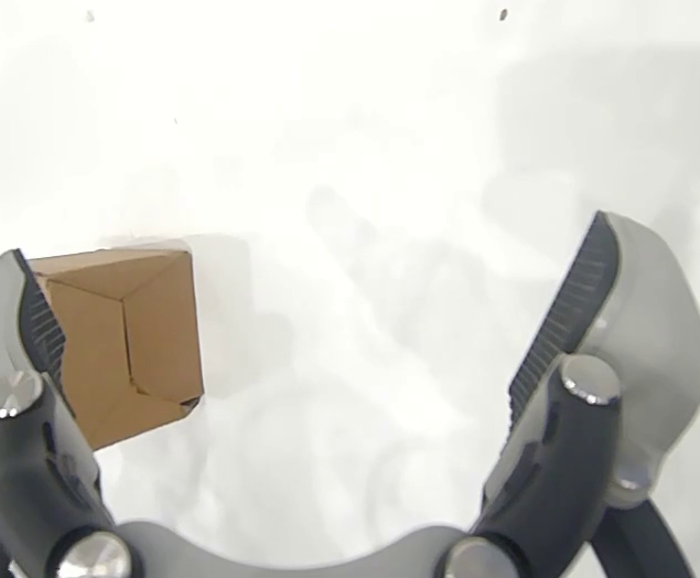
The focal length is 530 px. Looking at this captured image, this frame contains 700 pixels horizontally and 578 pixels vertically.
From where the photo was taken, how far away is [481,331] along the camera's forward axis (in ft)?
0.663

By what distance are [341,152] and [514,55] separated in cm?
7.4

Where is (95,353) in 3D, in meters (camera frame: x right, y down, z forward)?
(-0.110, 0.029, 0.228)

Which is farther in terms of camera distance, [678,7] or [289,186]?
[289,186]

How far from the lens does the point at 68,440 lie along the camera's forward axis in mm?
84

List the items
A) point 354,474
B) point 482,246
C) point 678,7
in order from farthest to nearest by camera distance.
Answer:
point 354,474, point 482,246, point 678,7

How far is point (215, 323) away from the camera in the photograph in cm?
27.5

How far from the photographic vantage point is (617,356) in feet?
0.279

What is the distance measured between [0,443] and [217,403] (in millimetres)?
214

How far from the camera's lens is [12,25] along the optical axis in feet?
1.124

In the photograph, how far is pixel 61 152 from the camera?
0.331 m

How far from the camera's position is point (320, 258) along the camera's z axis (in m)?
0.233

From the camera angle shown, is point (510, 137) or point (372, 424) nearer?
point (510, 137)

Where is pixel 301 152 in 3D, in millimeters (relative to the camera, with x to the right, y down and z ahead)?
(-18, -60, 228)

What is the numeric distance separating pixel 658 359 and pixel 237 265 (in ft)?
0.661

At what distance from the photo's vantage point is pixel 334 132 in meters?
0.218

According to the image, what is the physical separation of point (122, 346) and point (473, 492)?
162 mm

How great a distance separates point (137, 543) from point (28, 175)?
382mm

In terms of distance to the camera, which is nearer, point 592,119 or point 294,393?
point 592,119

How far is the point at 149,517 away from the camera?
336mm

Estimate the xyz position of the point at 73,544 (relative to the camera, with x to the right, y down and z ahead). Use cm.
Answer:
(-3.2, 3.1, 6.3)

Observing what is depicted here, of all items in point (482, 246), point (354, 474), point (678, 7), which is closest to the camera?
point (678, 7)

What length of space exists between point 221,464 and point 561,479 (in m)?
0.245
